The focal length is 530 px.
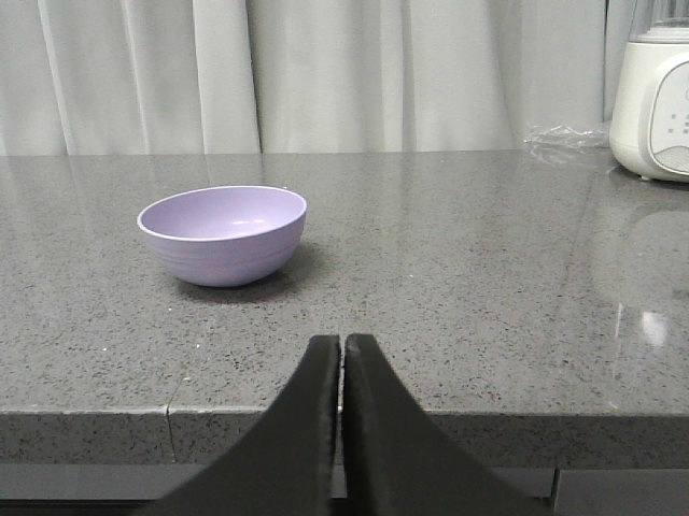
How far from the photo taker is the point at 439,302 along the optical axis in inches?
15.87

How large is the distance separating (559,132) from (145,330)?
738 millimetres

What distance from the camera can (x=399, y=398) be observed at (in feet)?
0.296

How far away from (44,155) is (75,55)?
181 mm

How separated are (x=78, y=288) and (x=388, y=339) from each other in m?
0.260

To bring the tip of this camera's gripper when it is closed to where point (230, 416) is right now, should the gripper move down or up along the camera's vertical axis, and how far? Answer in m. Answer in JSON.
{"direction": "down", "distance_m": 0.065}

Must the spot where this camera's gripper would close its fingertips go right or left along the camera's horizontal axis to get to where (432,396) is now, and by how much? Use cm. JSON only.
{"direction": "right", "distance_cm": 4.9}

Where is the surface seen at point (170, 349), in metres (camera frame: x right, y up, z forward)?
(-0.113, -0.070, 0.352)

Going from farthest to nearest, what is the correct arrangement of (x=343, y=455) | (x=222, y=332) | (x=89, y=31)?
(x=89, y=31) → (x=222, y=332) → (x=343, y=455)

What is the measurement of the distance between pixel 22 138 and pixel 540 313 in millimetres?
886

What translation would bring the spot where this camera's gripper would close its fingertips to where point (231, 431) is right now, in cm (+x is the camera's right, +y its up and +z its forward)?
(-6.2, -7.5, 17.9)

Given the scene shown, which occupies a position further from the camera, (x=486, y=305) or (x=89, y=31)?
(x=89, y=31)

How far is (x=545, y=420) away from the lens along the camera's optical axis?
291 mm

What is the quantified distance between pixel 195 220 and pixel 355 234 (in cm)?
15.5

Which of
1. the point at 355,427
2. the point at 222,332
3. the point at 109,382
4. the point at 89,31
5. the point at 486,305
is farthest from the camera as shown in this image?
the point at 89,31

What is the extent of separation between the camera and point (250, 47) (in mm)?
840

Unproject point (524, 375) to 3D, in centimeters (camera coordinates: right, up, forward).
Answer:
(10.6, -7.8, 31.8)

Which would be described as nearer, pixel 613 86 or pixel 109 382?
pixel 109 382

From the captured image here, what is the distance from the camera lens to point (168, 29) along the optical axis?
0.837m

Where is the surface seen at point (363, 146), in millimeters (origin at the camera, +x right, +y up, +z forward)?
(33, 160, 893)

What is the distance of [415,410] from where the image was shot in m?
0.087

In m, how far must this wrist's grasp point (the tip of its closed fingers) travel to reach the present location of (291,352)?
0.232

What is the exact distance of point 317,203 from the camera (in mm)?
633

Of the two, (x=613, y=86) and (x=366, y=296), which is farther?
(x=613, y=86)

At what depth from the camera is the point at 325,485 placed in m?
0.066

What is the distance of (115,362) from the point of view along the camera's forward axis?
341 millimetres

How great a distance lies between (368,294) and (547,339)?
0.435ft
